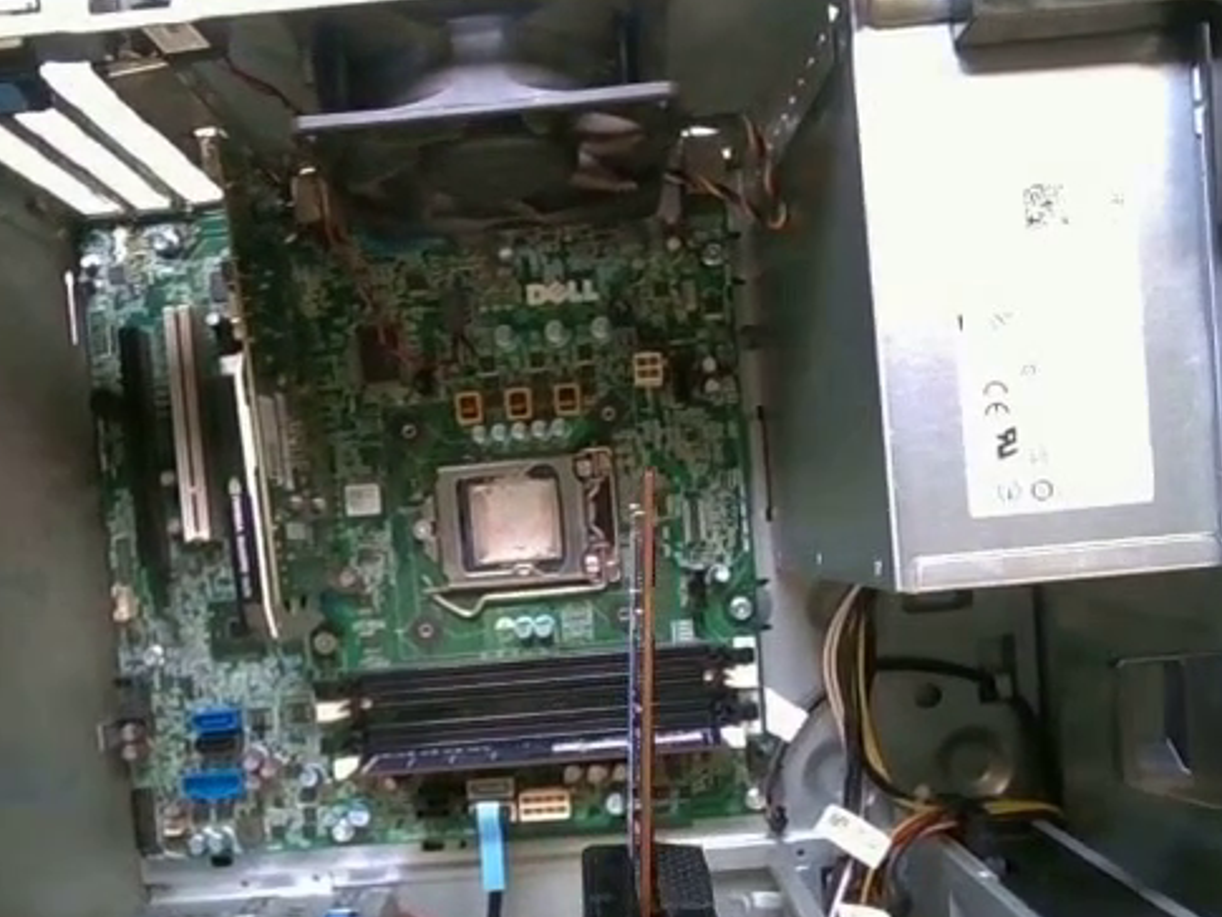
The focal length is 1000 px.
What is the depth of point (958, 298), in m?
0.227
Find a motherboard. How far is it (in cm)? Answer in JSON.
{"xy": [376, 447], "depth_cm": 37.5}
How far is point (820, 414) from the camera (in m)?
0.289
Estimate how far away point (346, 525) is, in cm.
37.7
